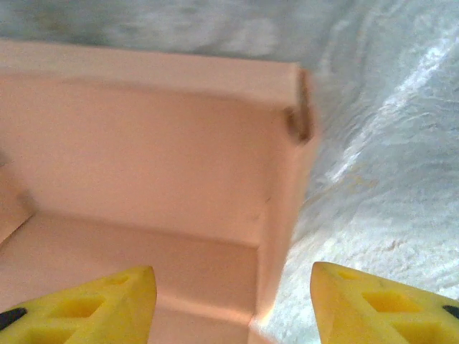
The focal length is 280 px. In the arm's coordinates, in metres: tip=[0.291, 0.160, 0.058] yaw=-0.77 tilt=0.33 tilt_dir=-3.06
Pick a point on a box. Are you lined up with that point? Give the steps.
Box: at (166, 161)
Where the gripper would land: (253, 189)
Error right in the image ≈ -0.039 m
Error up in the image ≈ 0.012 m
Image right, in the arm's axes = (cos(yaw), sin(yaw)) = (cos(-0.77), sin(-0.77)) = (0.718, -0.696)
Image up, in the arm's axes = (-sin(yaw), cos(yaw)) = (0.696, 0.718)
Move = error right × image right + error up × image up = -0.039 × (0.718, -0.696) + 0.012 × (0.696, 0.718) = (-0.020, 0.036) m
Target = tip + move = (0.291, 0.160) + (-0.020, 0.036) = (0.271, 0.196) m
Distance to move = √((-0.020)² + 0.036²) = 0.041 m
Lined up (within 0.02 m)? 0.041 ≥ 0.02, so no
